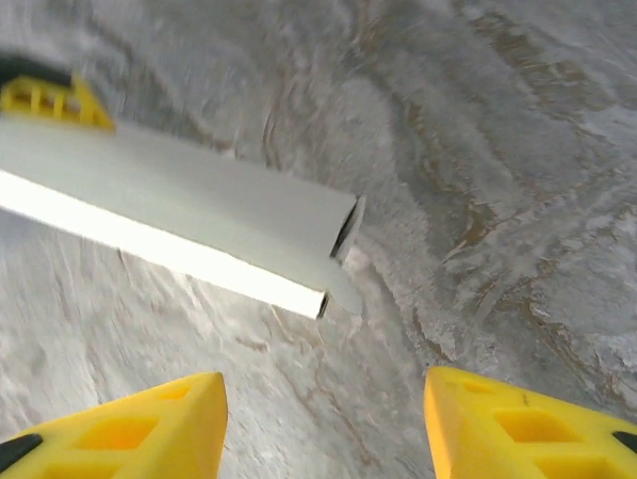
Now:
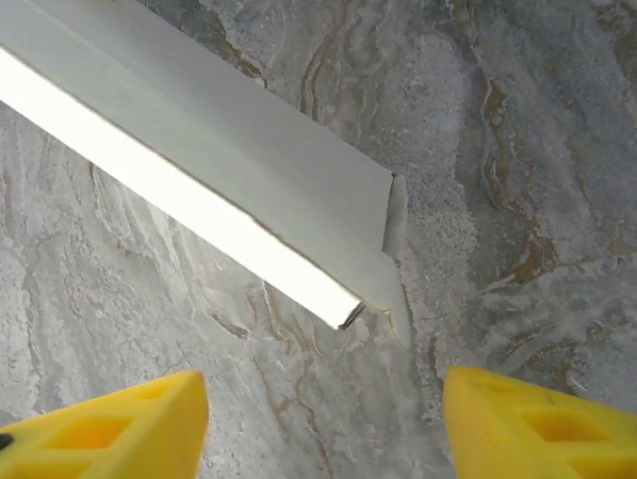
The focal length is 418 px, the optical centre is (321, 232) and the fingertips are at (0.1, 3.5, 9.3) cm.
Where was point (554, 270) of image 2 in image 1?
[496, 227]
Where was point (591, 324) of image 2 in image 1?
[538, 261]
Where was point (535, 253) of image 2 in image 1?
[477, 218]
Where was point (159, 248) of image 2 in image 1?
[183, 298]
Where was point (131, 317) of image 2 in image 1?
[174, 359]
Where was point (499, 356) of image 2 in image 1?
[471, 308]
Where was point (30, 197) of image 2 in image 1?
[78, 289]
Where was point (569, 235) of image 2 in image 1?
[500, 197]
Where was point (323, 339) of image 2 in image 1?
[327, 334]
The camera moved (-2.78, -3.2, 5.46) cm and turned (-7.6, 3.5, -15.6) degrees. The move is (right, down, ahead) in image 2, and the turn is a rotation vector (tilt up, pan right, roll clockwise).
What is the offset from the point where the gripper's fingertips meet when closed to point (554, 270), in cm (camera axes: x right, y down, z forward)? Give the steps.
Same point in image 1: (496, 227)
Lens distortion: small
Corrected for the turn = (496, 227) rotated by (7.6, -3.5, 15.6) degrees = (470, 216)
Disparity in x = 470 - 554 = -84 px
Pixels from centre = 470 - 321 = 149 px
Depth = (focal length * move right - pixels from centre * move ahead) / disparity = (418 * (-2.78) - 149 * 5.46) / (-84) = (-1162.04 - 813.54) / (-84) = -1975.58 / (-84) = 23.5 cm
Right of the camera: about 13.3 cm
Down from the camera: about 2.2 cm
Offset = (right, down, depth) - fingertips = (13.3, 2.2, 23.5) - (0.1, 3.5, 9.3) = (13.2, -1.3, 14.2) cm
Between the fingers? no
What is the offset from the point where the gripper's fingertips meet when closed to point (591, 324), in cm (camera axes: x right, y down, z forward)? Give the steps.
Same point in image 1: (538, 261)
Lens distortion: small
Corrected for the turn = (538, 261) rotated by (7.6, -3.5, 15.6) degrees = (497, 258)
Disparity in x = 497 - 591 = -94 px
Pixels from centre = 497 - 321 = 176 px
Depth = (focal length * move right - pixels from centre * move ahead) / disparity = (418 * (-2.78) - 176 * 5.46) / (-94) = (-1162.04 - 960.96) / (-94) = -2123 / (-94) = 22.6 cm
Right of the camera: about 14.8 cm
Down from the camera: about 5.1 cm
Offset = (right, down, depth) - fingertips = (14.8, 5.1, 22.6) - (0.1, 3.5, 9.3) = (14.7, 1.6, 13.3) cm
Between the fingers? no
